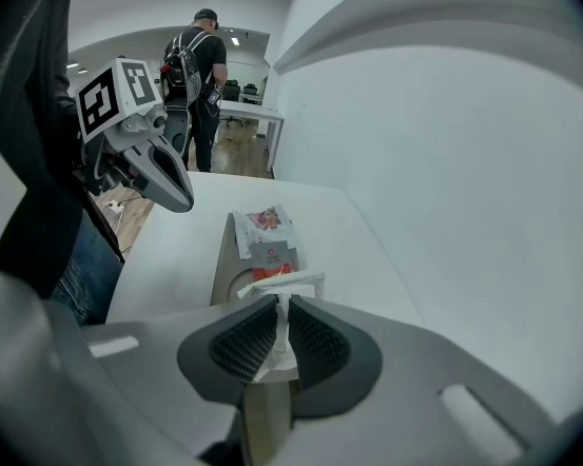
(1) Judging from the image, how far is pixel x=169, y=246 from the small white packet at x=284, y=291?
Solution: 26.4 centimeters
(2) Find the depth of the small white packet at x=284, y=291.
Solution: 12.5 centimeters
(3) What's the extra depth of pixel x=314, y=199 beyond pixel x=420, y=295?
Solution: 18.7 centimeters
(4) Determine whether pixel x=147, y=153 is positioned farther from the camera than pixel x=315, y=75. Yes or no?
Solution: no
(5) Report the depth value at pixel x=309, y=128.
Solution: 94.8 centimeters
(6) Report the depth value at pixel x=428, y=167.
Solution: 29.2 centimeters
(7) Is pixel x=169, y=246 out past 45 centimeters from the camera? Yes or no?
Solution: no
